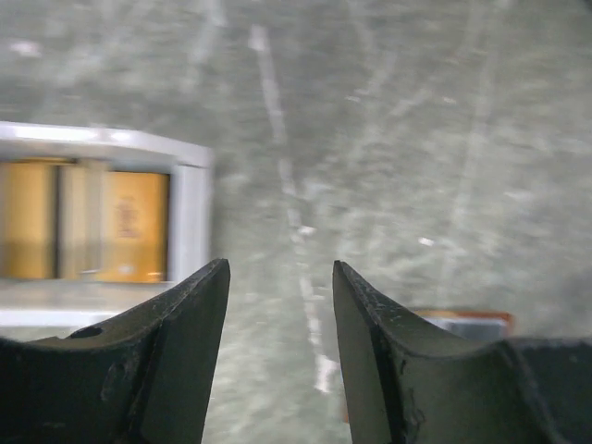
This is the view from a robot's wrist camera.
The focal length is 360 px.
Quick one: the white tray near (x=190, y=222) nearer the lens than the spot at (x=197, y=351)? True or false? false
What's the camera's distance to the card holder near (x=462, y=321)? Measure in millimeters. 337 mm
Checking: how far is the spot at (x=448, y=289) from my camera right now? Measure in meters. 0.340 m
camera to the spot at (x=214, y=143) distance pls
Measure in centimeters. 30.0 cm
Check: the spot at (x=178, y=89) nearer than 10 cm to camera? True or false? false
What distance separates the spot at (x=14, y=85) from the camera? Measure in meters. 0.274 m
